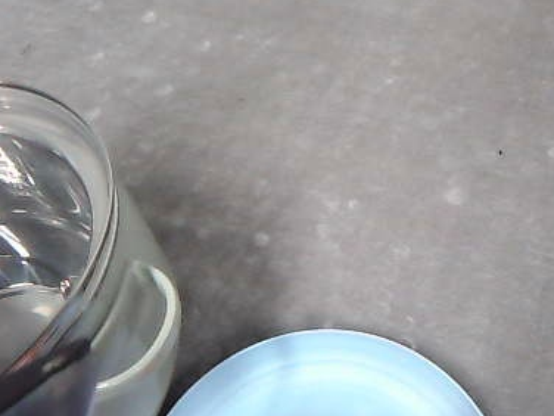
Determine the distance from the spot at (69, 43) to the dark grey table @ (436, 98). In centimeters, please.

35.2 cm.

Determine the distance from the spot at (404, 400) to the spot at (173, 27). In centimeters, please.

43.0 cm.

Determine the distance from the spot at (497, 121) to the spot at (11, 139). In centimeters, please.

34.9 cm.

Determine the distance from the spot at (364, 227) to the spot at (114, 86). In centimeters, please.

27.5 cm.

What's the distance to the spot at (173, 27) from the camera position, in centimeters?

65.2 cm.

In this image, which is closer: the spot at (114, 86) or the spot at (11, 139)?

The spot at (11, 139).

